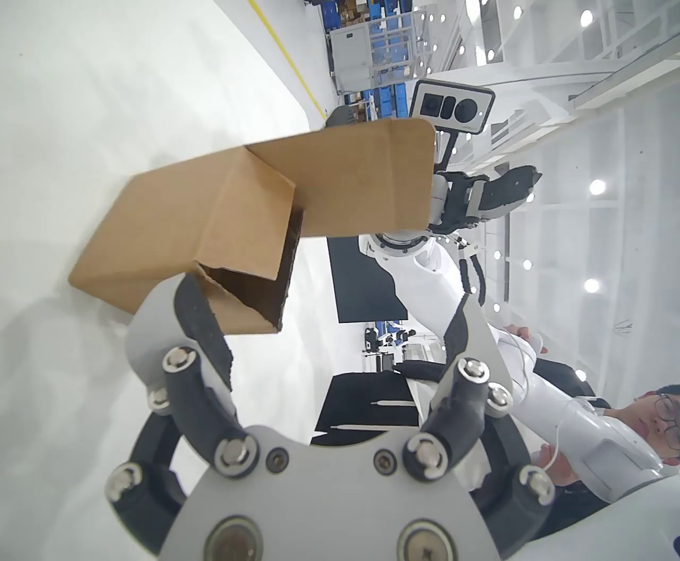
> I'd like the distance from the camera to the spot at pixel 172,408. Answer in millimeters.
Approximately 68 millimeters.
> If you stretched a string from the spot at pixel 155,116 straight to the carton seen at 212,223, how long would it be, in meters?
Close to 0.137 meters.
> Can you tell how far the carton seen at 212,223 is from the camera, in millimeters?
Roughly 113 millimeters from the viewpoint.
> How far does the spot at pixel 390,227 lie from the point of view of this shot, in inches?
About 7.1 inches from the camera.
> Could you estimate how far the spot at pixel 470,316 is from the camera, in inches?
Estimated at 4.0 inches.
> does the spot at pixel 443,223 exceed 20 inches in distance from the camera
No
